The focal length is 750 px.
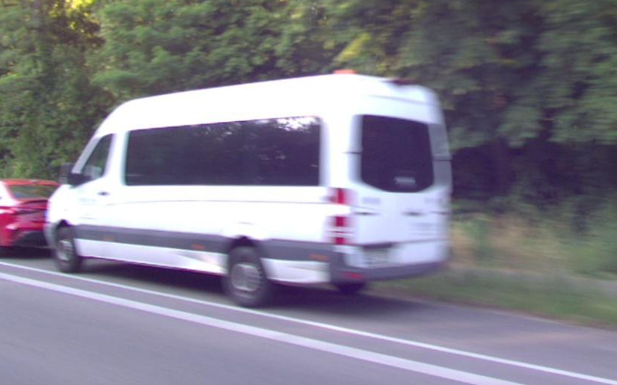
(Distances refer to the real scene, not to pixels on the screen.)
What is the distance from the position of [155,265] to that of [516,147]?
6.81 m

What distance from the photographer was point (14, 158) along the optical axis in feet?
123

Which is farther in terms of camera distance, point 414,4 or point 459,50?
point 414,4

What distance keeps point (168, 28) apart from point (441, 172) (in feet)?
56.6

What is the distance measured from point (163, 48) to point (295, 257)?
57.8 feet

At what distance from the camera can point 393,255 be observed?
803 cm

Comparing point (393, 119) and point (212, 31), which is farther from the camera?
point (212, 31)

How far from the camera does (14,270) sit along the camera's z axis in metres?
12.2

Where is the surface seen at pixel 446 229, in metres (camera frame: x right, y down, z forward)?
(1.66, 0.43, 8.81)

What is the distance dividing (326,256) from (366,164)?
1032mm

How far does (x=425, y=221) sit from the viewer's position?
8472 millimetres

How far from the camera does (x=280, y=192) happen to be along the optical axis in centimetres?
829

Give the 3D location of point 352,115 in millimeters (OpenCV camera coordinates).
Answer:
(469, -788, 7765)

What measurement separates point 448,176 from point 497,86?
15.0 feet

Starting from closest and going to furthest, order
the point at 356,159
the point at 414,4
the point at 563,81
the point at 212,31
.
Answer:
the point at 356,159
the point at 563,81
the point at 414,4
the point at 212,31

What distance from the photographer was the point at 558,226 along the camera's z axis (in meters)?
13.6

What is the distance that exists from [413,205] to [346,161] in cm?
109

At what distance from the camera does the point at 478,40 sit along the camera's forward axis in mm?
12682

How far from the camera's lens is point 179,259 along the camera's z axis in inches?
379

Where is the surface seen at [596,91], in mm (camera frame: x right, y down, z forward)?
(4673, -1580, 11720)

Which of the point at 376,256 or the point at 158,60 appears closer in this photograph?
the point at 376,256

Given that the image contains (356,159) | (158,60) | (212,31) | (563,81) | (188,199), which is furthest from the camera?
(158,60)

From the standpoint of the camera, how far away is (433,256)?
861 centimetres
